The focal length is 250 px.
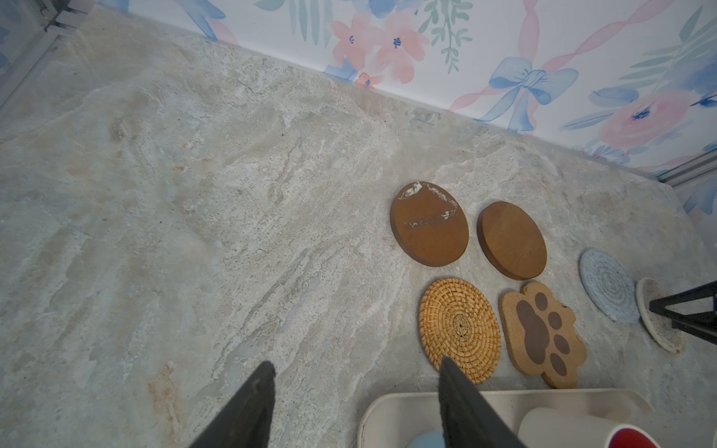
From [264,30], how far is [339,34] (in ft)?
0.35

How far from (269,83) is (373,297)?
0.992 ft

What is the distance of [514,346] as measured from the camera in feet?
0.97

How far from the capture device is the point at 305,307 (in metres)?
0.25

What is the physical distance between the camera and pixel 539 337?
31.3 centimetres

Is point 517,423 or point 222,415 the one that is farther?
point 517,423

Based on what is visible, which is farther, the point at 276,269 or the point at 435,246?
the point at 435,246

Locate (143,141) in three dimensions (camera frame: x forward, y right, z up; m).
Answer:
(0.267, -0.223, 0.088)

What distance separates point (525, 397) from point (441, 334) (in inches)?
4.51

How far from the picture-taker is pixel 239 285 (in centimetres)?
24.1

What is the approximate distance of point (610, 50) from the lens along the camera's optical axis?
1.255ft

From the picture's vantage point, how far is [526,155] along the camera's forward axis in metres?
0.46

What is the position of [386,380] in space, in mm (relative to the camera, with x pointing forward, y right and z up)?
(247, 33, -138)

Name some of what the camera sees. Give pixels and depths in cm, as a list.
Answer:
- rattan round (459, 329): 28.5 cm

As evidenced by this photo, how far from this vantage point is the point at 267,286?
247 millimetres

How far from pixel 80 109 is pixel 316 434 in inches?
14.98

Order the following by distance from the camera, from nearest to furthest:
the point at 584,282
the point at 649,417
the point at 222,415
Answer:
the point at 222,415 < the point at 649,417 < the point at 584,282

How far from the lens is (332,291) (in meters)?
0.26
